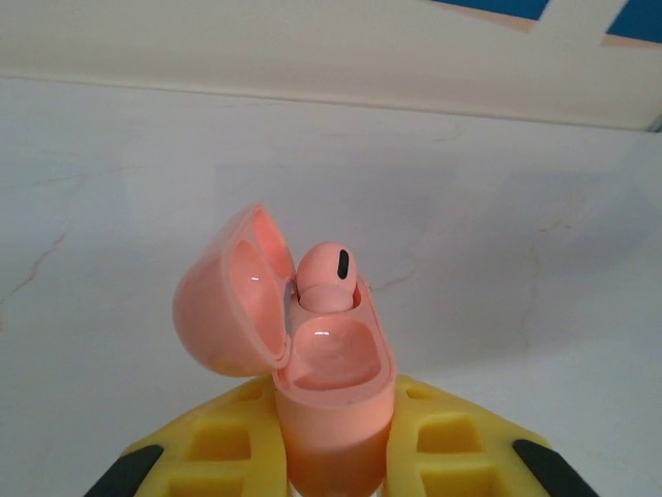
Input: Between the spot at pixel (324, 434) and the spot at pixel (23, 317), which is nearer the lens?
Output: the spot at pixel (324, 434)
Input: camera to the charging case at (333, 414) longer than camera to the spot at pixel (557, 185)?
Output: nope
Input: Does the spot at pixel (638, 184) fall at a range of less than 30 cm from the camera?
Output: nope
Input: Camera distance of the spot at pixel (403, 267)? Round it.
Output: ~35 cm
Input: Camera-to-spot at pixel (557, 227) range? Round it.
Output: ~45 cm
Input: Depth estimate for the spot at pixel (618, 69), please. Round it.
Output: ~64 cm
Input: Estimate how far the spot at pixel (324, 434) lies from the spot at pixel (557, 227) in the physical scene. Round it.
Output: ~46 cm
